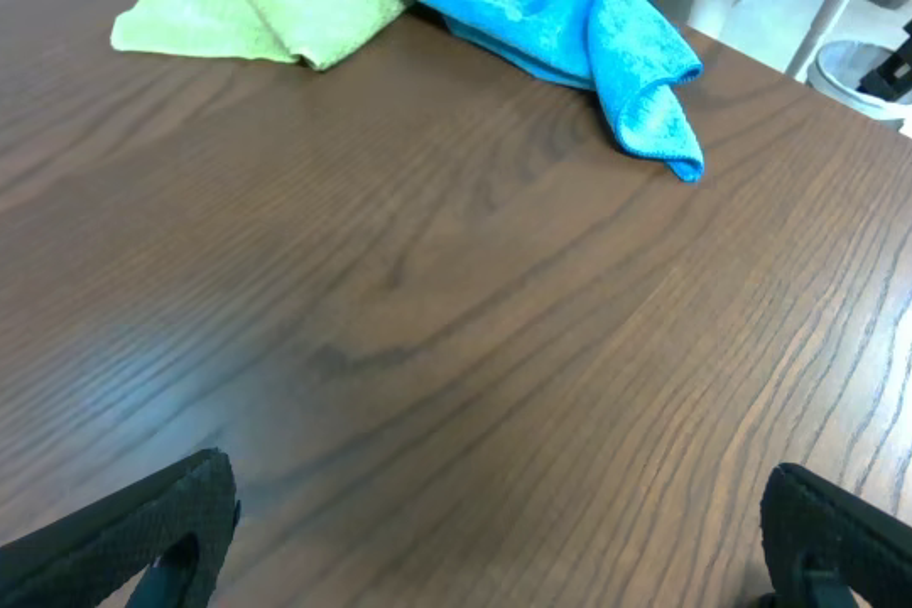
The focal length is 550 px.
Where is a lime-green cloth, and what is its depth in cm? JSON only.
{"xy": [277, 31], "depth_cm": 36.1}
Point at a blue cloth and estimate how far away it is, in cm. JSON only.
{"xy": [605, 48], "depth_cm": 34.4}
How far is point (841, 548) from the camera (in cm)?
7.5
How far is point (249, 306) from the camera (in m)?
0.263
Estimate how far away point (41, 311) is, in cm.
25.1
